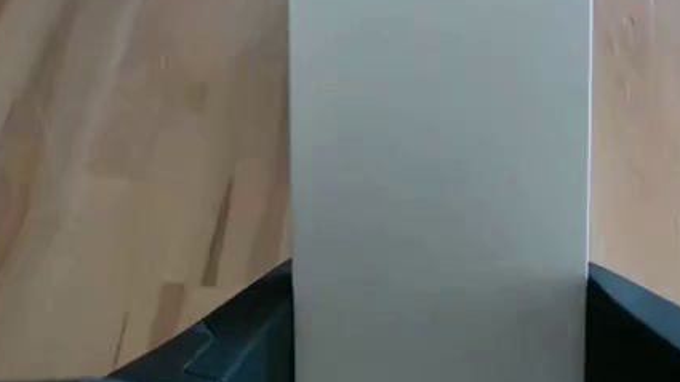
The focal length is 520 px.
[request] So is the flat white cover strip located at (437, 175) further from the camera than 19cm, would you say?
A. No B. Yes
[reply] A
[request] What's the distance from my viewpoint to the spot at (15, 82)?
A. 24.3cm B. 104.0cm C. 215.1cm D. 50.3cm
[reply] A
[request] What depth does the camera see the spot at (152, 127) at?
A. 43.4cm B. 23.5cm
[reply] B
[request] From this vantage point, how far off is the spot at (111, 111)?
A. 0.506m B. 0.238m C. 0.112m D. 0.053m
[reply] B
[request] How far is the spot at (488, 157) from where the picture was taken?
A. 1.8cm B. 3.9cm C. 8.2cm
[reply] C
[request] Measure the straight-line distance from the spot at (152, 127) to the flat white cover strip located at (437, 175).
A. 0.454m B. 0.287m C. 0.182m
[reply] C
